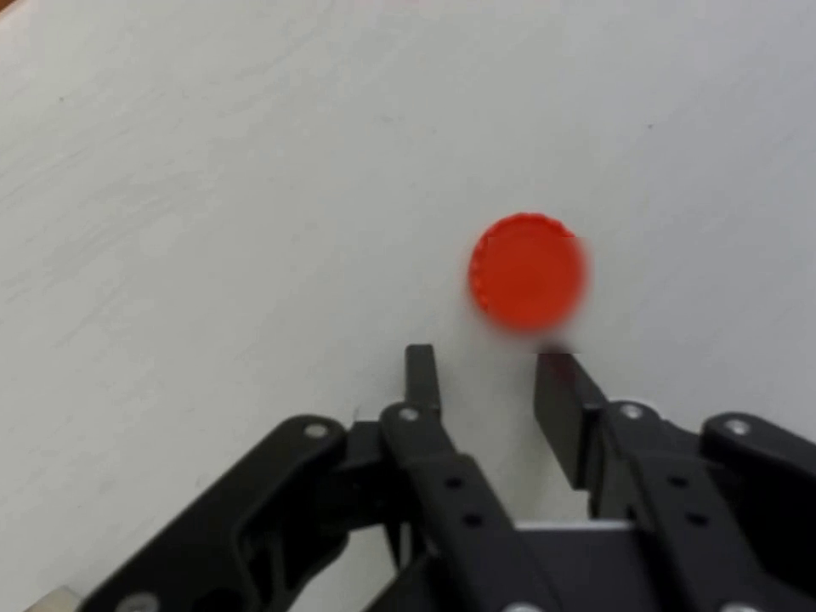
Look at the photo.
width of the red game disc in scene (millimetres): 32
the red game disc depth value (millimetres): 171
